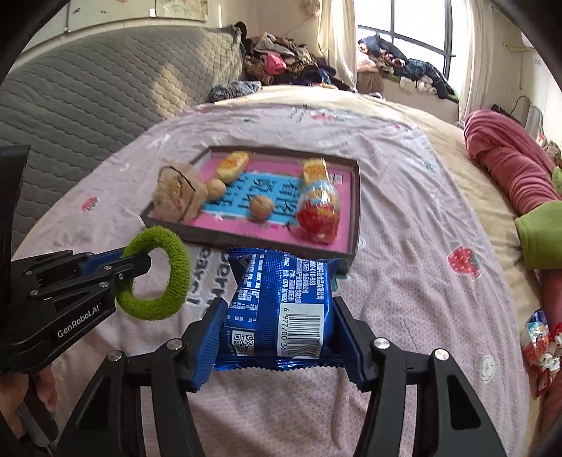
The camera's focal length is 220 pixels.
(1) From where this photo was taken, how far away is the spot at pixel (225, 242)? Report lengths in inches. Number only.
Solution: 10.1
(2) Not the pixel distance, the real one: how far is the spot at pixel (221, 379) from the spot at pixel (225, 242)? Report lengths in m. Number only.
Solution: 0.157
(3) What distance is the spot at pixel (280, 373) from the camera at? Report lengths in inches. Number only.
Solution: 6.3
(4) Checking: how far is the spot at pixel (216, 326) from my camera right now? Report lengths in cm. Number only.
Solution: 9.3
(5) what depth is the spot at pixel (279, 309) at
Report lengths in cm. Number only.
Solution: 10.2
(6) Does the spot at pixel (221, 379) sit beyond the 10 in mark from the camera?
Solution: no
